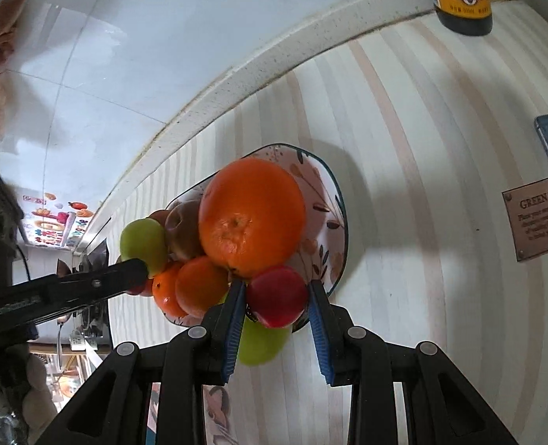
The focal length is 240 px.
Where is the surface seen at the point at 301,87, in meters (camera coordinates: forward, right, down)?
(0.233, 0.029, -0.146)

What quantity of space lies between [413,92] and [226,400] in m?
0.367

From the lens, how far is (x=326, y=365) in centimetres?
7.1

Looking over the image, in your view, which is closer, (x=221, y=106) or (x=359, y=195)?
(x=359, y=195)

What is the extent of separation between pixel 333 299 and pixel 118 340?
0.577 metres

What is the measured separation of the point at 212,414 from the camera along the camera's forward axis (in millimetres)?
233

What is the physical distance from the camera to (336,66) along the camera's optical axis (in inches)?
8.24

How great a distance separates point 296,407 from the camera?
17.3 cm

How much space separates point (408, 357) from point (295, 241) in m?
0.101

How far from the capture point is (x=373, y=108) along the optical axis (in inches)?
7.07

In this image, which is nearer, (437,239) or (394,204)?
(437,239)

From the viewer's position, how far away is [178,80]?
253 millimetres

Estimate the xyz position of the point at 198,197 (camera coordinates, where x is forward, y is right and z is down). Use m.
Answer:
(0.269, -0.087, -0.029)

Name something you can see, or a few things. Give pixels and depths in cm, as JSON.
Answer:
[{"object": "small green fruit", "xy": [262, 340], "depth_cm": 13.0}]

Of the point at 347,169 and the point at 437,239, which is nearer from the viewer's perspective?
the point at 437,239

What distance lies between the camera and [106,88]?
8.88 inches

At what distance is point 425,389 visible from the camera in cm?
4.8

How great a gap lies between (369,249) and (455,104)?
138 millimetres
